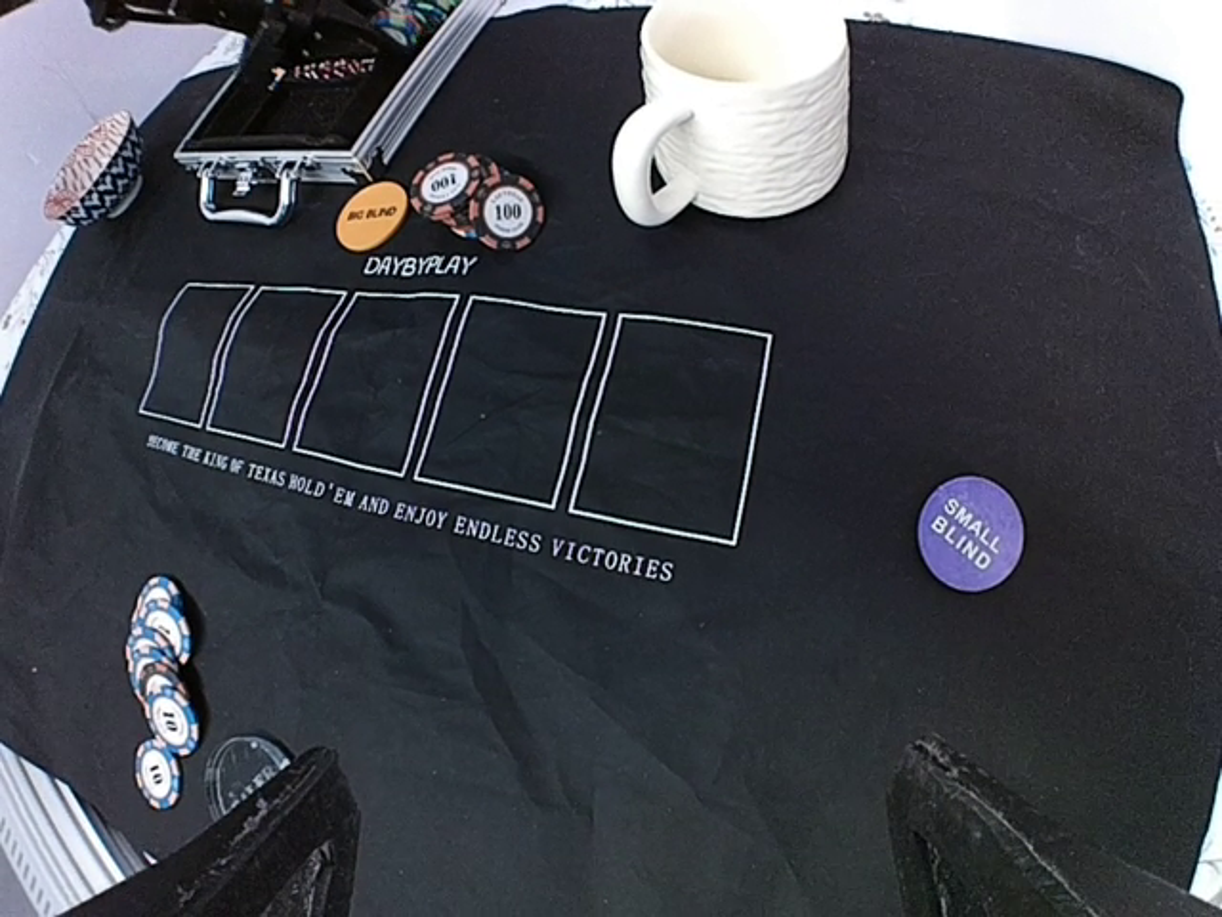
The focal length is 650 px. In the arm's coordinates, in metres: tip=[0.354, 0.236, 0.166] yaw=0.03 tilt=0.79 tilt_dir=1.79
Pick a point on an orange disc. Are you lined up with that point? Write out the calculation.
Orange disc: at (371, 218)
Where the gripper would land, going straight down: (697, 718)
Gap right in the image: about -0.171 m
Gap up in the image: about 0.267 m
Image right, in the arm's axes = (cos(yaw), sin(yaw)) = (cos(0.03), sin(0.03)) = (1.000, 0.030)
Image up, in the arm's axes = (-sin(yaw), cos(yaw)) = (-0.030, 1.000)
Move = gap right * image right + gap up * image up = -0.171 * (1.000, 0.030) + 0.267 * (-0.030, 1.000) = (-0.179, 0.262) m
Goal = tip + move = (0.354, 0.236) + (-0.179, 0.262) = (0.175, 0.498) m
Length of the move = sqrt((-0.179)^2 + 0.262^2) = 0.317 m
Lined up (within 0.02 m)? 0.317 >= 0.02, so no
